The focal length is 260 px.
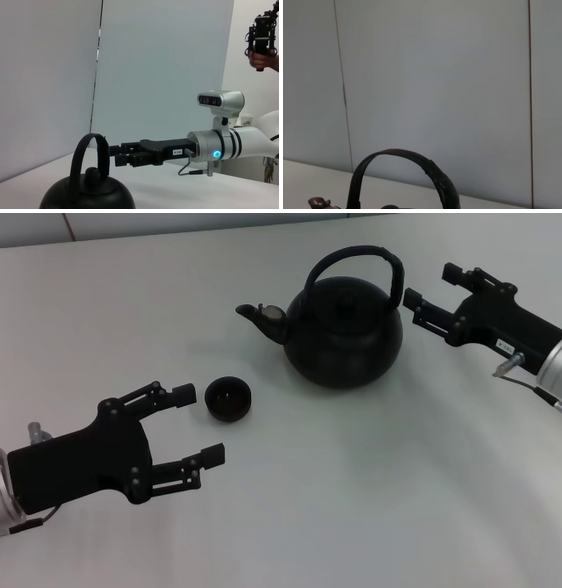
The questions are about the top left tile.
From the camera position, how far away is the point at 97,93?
88.4cm

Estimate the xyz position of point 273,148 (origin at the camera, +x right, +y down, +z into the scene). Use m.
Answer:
(0.258, 0.082, 0.506)

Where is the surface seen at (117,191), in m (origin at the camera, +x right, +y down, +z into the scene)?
(-0.026, 0.116, 0.359)

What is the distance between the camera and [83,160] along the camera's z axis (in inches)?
29.09

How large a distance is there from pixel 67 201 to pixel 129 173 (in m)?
0.362

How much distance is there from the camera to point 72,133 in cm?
78.7

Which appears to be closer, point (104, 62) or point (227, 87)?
point (104, 62)

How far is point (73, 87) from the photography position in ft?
2.495

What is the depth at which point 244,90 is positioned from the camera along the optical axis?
2088 millimetres

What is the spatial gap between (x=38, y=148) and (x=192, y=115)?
43.4 cm

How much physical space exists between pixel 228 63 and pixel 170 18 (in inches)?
57.80

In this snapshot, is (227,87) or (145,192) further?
(227,87)

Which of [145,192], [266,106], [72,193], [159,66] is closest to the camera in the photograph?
[72,193]

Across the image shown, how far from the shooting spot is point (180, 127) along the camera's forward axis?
80.0 cm

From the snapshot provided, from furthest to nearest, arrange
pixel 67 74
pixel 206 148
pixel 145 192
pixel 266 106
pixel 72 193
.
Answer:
pixel 266 106 → pixel 67 74 → pixel 145 192 → pixel 206 148 → pixel 72 193

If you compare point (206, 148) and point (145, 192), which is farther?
point (145, 192)

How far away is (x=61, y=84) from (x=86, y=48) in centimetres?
15.9

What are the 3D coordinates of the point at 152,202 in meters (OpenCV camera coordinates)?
(0.032, 0.191, 0.524)

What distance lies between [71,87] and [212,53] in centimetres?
41.3

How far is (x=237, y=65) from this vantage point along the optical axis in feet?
6.885

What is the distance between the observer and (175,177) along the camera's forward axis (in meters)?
0.679

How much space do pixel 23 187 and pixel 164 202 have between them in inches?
11.10

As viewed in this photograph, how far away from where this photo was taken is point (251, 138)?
0.498 m
